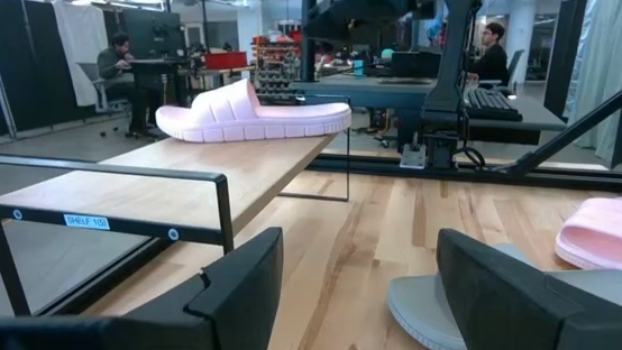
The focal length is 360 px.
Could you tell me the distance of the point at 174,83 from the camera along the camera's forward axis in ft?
11.501

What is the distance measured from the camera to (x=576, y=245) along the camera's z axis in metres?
0.427

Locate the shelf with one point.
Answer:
[168, 193]

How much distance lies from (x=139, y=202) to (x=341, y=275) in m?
0.230

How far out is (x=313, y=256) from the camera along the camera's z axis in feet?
1.451

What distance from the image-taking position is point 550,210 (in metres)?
0.532

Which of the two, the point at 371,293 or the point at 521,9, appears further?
the point at 521,9

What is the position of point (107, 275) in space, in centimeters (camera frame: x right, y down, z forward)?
(-21.6, 10.7, 39.4)

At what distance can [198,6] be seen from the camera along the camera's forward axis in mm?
3870

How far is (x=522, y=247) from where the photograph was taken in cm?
43.7

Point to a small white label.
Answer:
[87,221]

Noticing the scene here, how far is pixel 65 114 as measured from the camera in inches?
149.78

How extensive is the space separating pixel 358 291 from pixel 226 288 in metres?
0.329

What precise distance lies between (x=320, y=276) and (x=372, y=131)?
0.646 meters

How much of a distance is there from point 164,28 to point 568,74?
12.762 ft

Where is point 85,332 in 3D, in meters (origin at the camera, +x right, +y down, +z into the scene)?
(-0.021, 0.015, 0.035)

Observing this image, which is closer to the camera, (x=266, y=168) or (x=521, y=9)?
(x=266, y=168)

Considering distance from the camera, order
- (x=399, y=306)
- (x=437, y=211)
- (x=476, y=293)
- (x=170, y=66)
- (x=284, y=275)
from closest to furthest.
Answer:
(x=476, y=293)
(x=399, y=306)
(x=284, y=275)
(x=437, y=211)
(x=170, y=66)

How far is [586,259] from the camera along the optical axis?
397 millimetres
